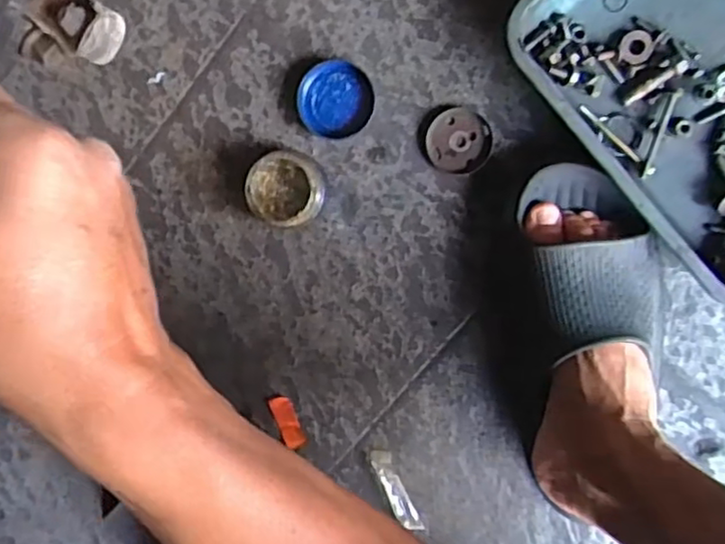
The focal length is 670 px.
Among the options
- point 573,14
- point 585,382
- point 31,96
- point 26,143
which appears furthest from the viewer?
point 31,96

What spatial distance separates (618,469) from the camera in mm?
420

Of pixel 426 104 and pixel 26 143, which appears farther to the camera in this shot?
pixel 426 104

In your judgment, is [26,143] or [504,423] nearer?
[26,143]

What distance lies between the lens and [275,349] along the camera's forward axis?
0.568m

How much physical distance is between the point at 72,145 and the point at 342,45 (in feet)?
1.190

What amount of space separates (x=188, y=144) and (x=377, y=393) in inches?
10.22

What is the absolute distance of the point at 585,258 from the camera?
46.8 cm

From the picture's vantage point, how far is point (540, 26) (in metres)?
0.506

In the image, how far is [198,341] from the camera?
22.77 inches

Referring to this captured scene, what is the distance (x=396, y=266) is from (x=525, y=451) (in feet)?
0.587

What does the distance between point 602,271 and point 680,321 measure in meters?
0.099

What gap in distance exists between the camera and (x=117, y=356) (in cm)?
21.7

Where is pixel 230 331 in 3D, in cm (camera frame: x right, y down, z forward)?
(-11.3, 5.1, 57.4)

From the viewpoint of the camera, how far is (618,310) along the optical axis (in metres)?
0.463

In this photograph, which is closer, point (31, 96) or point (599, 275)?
point (599, 275)

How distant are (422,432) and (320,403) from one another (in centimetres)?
8.9

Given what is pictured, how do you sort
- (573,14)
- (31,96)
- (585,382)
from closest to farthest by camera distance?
(585,382)
(573,14)
(31,96)

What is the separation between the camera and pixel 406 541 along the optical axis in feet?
0.853

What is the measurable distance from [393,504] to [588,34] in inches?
15.81

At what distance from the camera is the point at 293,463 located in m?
0.250

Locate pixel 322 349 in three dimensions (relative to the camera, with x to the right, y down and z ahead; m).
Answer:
(-0.034, 0.064, 0.562)

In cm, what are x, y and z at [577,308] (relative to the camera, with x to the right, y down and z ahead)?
(14.6, 2.5, 45.7)
